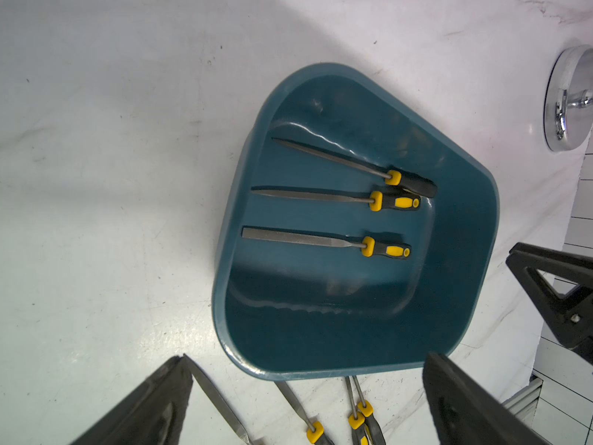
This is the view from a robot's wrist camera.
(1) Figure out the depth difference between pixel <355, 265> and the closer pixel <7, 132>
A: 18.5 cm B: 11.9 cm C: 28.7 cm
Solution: B
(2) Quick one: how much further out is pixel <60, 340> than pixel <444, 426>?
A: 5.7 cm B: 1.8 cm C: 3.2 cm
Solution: A
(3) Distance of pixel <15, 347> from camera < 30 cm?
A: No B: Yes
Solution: B
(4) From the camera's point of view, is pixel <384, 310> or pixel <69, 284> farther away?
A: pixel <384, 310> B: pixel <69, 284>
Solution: A
